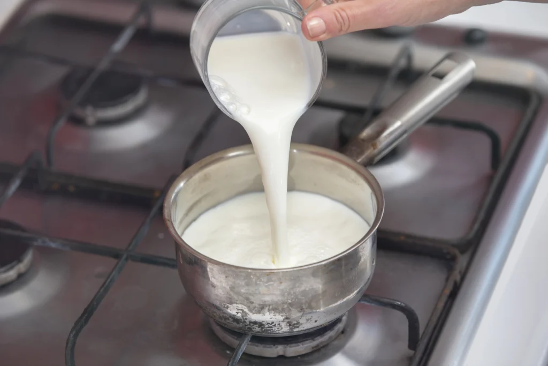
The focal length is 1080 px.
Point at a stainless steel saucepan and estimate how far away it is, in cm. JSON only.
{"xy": [314, 176], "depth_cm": 82.0}
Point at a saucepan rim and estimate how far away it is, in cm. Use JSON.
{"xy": [250, 150], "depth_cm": 80.6}
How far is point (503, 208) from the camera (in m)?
0.788
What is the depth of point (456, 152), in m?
0.900
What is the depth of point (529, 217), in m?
0.775
